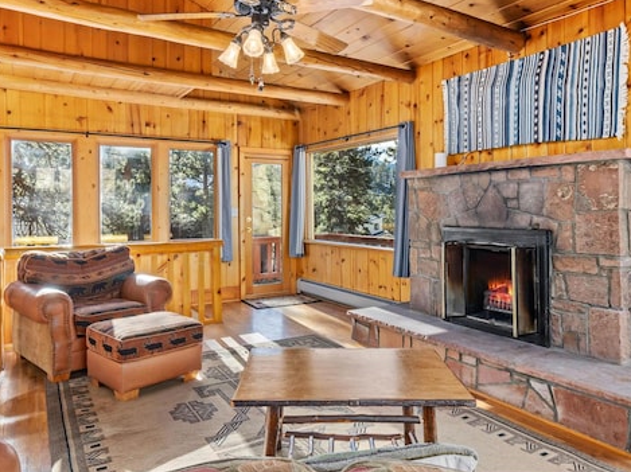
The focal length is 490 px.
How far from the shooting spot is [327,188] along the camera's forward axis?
6926 millimetres

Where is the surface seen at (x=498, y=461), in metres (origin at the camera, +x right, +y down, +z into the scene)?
(0.91, 1.12, 2.38)

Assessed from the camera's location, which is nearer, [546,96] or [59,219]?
[546,96]

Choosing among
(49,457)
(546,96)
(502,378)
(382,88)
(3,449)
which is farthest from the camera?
(382,88)

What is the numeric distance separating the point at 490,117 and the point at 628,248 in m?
1.74

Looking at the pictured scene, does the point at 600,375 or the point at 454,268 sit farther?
the point at 454,268

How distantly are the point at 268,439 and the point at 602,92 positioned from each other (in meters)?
3.19

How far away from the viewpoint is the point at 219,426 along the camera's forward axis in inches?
110

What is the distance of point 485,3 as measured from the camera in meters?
3.78

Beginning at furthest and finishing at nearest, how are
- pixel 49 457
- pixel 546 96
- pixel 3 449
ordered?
1. pixel 546 96
2. pixel 49 457
3. pixel 3 449

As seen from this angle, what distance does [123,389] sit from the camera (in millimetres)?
3172

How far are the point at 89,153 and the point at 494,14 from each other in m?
4.62

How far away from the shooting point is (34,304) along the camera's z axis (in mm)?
3575

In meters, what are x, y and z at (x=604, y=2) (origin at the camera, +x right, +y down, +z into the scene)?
(1.99, -1.61, 3.47)

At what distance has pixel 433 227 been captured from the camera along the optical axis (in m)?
4.31

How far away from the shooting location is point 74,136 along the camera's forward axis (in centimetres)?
581

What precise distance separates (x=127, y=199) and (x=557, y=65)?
4.92m

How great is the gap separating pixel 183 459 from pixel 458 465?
1784 millimetres

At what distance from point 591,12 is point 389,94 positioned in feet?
7.71

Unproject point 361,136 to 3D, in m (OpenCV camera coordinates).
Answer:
(0.56, -1.21, 6.10)

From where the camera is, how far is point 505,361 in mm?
3046

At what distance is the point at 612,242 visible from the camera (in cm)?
297
